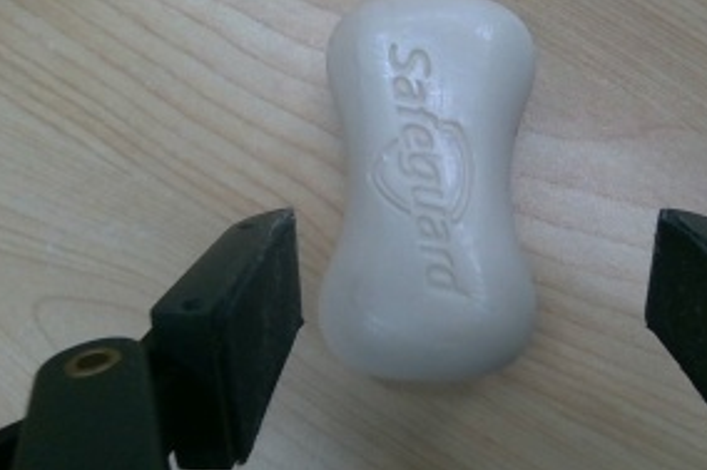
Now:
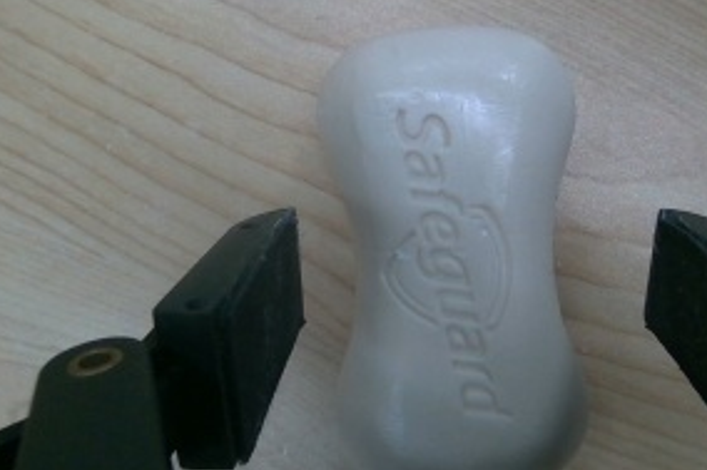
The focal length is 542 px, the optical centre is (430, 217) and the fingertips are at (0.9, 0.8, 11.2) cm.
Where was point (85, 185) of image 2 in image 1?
[124, 114]
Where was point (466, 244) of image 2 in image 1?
[438, 152]
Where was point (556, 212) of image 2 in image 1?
[516, 154]
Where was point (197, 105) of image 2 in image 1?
[226, 54]
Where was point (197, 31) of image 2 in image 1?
out of view
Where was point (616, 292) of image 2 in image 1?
[563, 230]
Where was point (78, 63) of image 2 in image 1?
[130, 14]
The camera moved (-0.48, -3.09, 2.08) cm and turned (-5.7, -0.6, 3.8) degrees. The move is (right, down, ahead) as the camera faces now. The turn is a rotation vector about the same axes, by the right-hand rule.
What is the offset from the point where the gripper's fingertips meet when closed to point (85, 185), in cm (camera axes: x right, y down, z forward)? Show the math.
Same point in image 1: (124, 114)
Lens distortion: small
Without the rotation = (124, 114) rotated by (5.7, 0.6, -3.8) degrees = (117, 79)
Shift in y = 79 - 185 = -106 px
Pixels from centre = 79 - 217 = -138 px
Depth = (focal length × move down - pixels from centre × move ahead) / shift = (542 × (-3.09) - (-138) × 2.08) / (-106) = (-1674.78 - (-287.04)) / (-106) = -1387.74 / (-106) = 13.1 cm
Right of the camera = (x - centre x) × depth / focal length = (85 - 430) × 13.1 / 542 = -8.3 cm
Down from the camera = (y - centre y) × depth / focal length = (185 - 217) × 13.1 / 542 = -0.8 cm
From the fingertips = (right, down, depth) - fingertips = (-8.3, -0.8, 13.1) - (0.9, 0.8, 11.2) = (-9.2, -1.6, 1.9) cm
Between the fingers? no
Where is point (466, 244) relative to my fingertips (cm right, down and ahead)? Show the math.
Same point in image 1: (438, 152)
Lens distortion: small
Without the rotation = (438, 152) rotated by (5.7, 0.6, -3.8) degrees = (438, 96)
Shift in y = 96 - 244 = -148 px
Pixels from centre = 96 - 217 = -121 px
Depth = (focal length × move down - pixels from centre × move ahead) / shift = (542 × (-3.09) - (-121) × 2.08) / (-148) = (-1674.78 - (-251.68)) / (-148) = -1423.1 / (-148) = 9.6 cm
Right of the camera = (x - centre x) × depth / focal length = (466 - 430) × 9.6 / 542 = 0.6 cm
Down from the camera = (y - centre y) × depth / focal length = (244 - 217) × 9.6 / 542 = 0.5 cm
From the fingertips = (right, down, depth) - fingertips = (0.6, 0.5, 9.6) - (0.9, 0.8, 11.2) = (-0.3, -0.3, -1.6) cm
Between the fingers? yes
